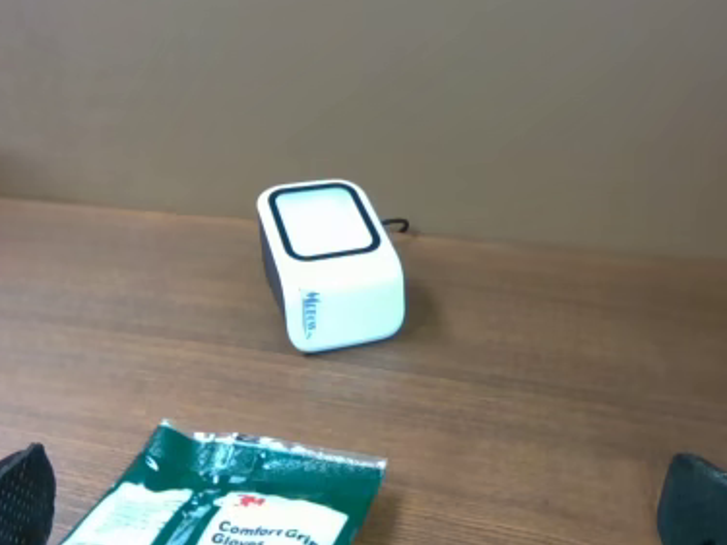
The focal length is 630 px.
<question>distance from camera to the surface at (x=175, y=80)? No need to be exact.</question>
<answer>63 centimeters</answer>
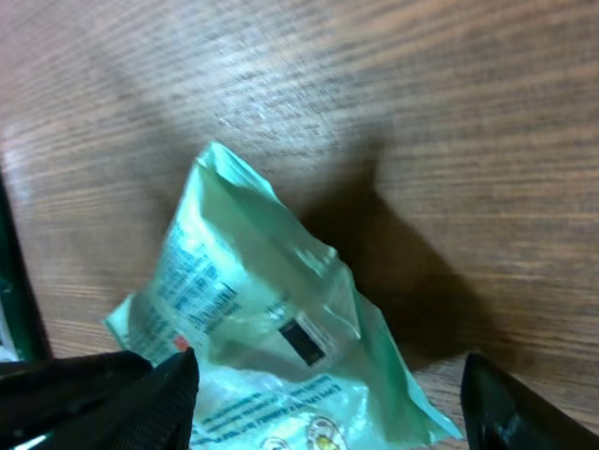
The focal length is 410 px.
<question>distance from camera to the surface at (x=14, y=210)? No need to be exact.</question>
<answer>22 centimeters</answer>
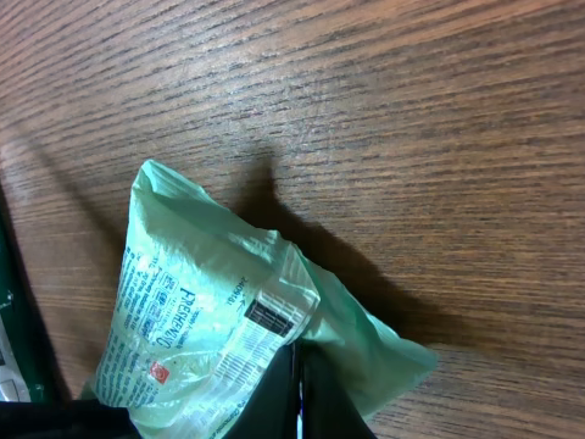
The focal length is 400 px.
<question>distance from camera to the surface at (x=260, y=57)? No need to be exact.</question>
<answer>10 centimeters</answer>
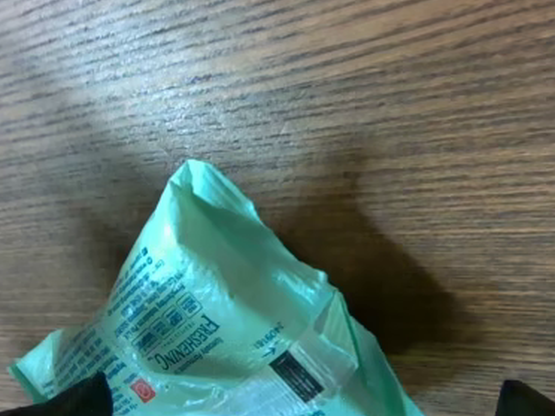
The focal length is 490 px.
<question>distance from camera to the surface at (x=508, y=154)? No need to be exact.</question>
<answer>10 centimeters</answer>
